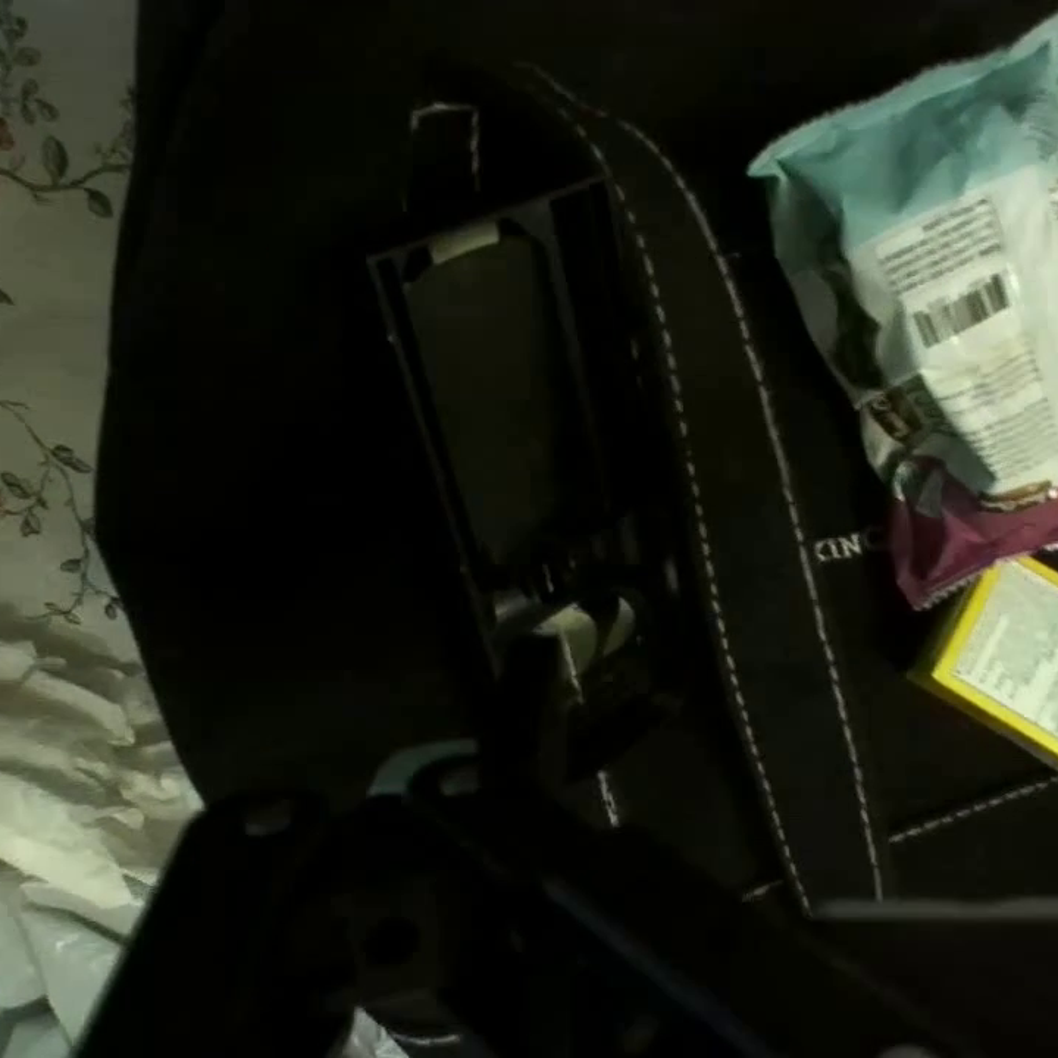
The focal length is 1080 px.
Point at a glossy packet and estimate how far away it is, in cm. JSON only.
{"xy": [972, 335], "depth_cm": 26.7}
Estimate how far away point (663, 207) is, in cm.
25.0
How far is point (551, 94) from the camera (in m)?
0.255
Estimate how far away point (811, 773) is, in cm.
29.3
